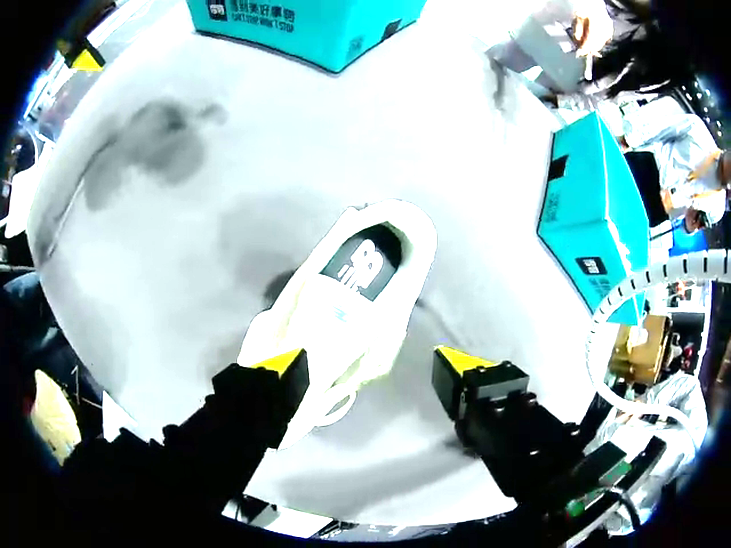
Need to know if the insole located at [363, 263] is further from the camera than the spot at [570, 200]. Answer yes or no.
No
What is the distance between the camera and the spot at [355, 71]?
276 mm
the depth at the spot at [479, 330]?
302 mm
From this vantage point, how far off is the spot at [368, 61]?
282 mm
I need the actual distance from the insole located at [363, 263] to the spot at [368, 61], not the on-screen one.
322 mm
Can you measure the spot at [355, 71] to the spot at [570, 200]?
390 mm
